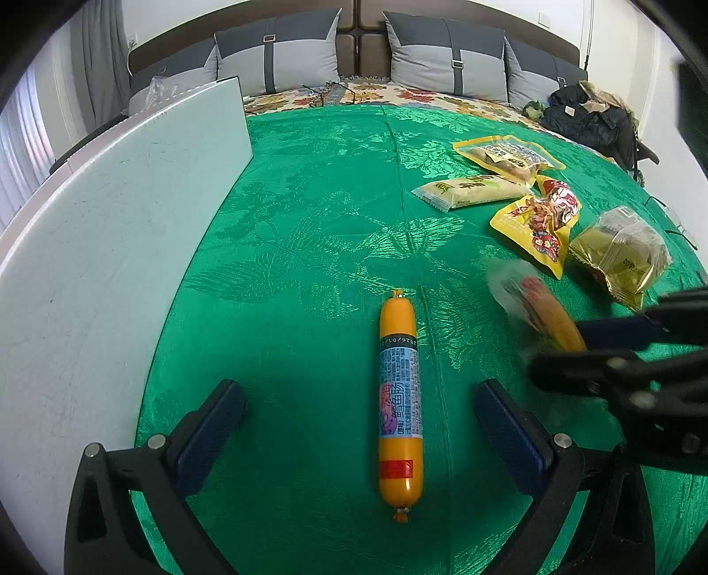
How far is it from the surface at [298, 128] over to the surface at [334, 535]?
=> approx. 41.1cm
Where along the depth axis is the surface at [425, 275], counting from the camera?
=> approx. 15.2cm
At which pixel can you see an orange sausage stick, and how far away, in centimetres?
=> [399, 398], 9.9cm
